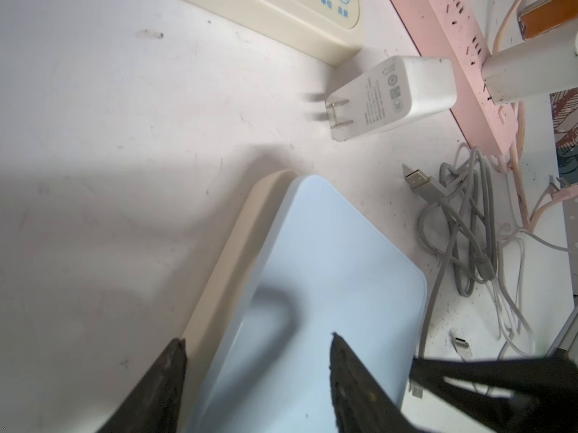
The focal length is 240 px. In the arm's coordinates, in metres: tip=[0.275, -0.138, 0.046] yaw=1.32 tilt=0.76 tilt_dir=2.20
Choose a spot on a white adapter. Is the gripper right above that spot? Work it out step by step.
White adapter: pixel (405, 89)
Spot straight below the gripper: (252, 348)
Gap right in the picture ≈ 0.080 m
Gap up in the picture ≈ 0.112 m
Picture right, in the arm's axes = (cos(yaw), sin(yaw)) = (cos(1.32), sin(1.32)) = (0.248, 0.969)
Picture up, in the arm's axes = (-sin(yaw), cos(yaw)) = (-0.969, 0.248)
Move = gap right × picture right + gap up × picture up = 0.080 × (0.248, 0.969) + 0.112 × (-0.969, 0.248) = (-0.089, 0.105) m
Goal = tip + move = (0.275, -0.138) + (-0.089, 0.105) = (0.186, -0.033) m
Length of the move = √((-0.089)² + 0.105²) = 0.138 m
Lined up (within 0.02 m)? 0.138 ≥ 0.02, so no
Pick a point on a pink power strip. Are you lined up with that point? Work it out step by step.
Pink power strip: pixel (441, 24)
Spot straight below the gripper: (252, 348)
Gap right in the picture ≈ 0.187 m
Gap up in the picture ≈ 0.209 m
Picture right, in the arm's axes = (cos(yaw), sin(yaw)) = (cos(1.32), sin(1.32)) = (0.248, 0.969)
Picture up, in the arm's axes = (-sin(yaw), cos(yaw)) = (-0.969, 0.248)
Move = gap right × picture right + gap up × picture up = 0.187 × (0.248, 0.969) + 0.209 × (-0.969, 0.248) = (-0.156, 0.233) m
Goal = tip + move = (0.275, -0.138) + (-0.156, 0.233) = (0.119, 0.095) m
Length of the move = √((-0.156)² + 0.233²) = 0.280 m
Lined up (within 0.02 m)? 0.280 ≥ 0.02, so no
